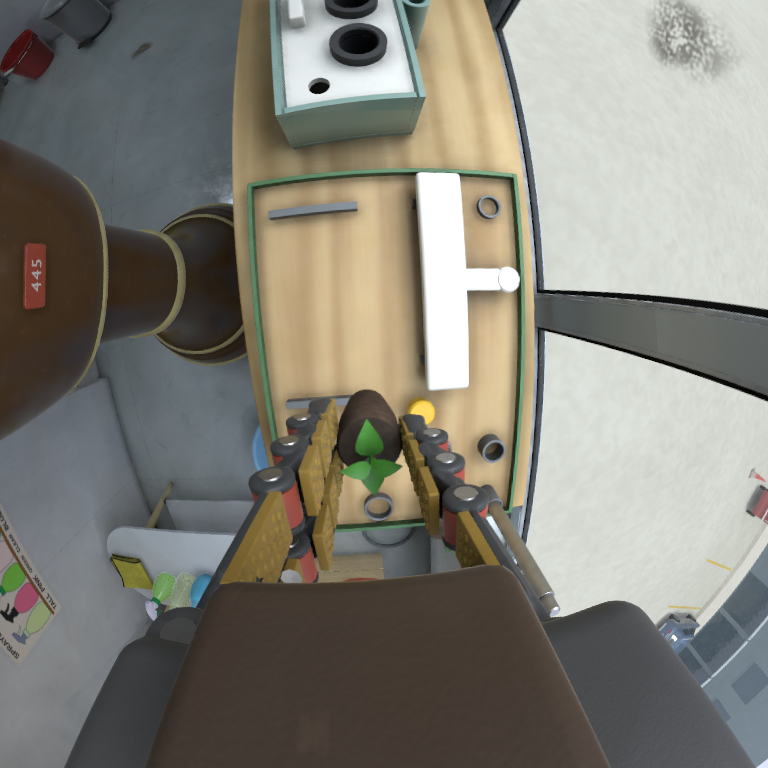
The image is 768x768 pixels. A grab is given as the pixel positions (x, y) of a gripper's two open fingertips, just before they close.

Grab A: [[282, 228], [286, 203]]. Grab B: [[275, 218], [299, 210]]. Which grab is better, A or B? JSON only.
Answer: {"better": "A", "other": "too_narrow"}

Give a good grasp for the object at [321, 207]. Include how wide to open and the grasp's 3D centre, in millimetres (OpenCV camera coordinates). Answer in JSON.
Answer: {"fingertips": [[312, 197], [314, 225]], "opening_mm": 31, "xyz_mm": [-71, -175, 319]}

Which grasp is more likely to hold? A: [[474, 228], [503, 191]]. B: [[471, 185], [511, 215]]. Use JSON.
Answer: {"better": "A", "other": "blocked"}

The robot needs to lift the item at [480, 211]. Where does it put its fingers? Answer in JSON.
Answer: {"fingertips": [[473, 224], [499, 192]]}

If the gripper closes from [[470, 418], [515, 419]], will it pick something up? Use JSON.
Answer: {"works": false, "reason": "misses"}

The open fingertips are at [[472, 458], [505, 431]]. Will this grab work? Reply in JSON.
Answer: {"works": true}

